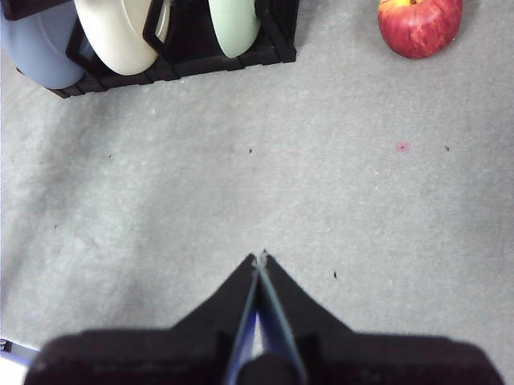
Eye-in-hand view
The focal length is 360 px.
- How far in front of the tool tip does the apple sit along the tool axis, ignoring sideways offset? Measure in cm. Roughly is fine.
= 22
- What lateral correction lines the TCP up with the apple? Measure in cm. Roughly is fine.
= 13 to the right
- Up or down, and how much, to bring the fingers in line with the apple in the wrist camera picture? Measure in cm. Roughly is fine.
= 9 up
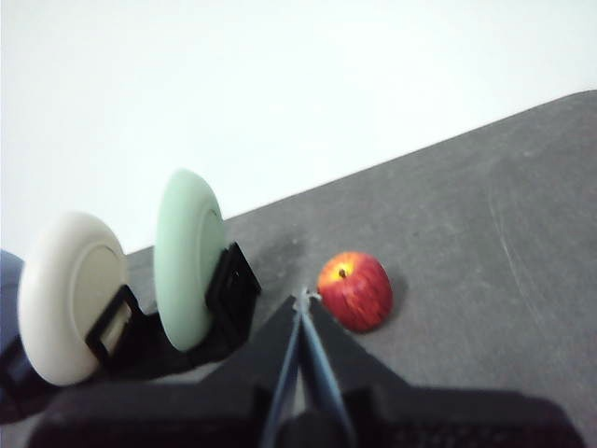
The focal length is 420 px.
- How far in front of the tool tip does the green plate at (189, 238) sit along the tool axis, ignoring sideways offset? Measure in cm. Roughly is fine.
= 26
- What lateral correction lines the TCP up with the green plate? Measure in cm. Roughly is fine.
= 11 to the left
